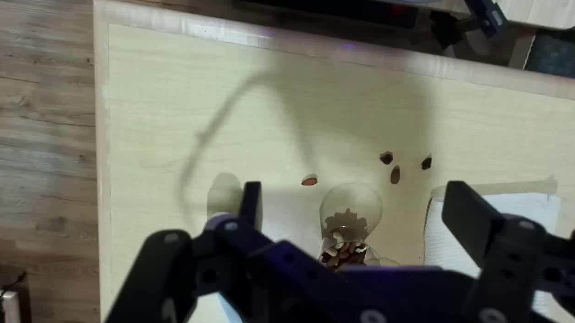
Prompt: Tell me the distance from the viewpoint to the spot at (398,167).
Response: 45.9 centimeters

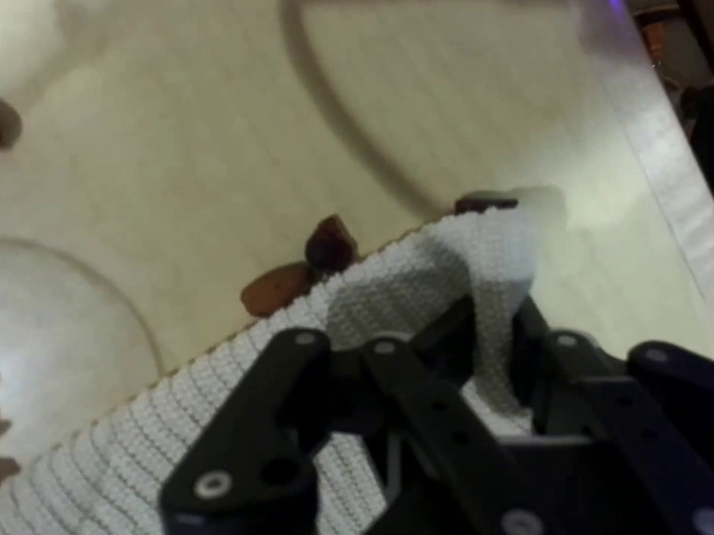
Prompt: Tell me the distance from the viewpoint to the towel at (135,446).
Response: 14.5 centimeters

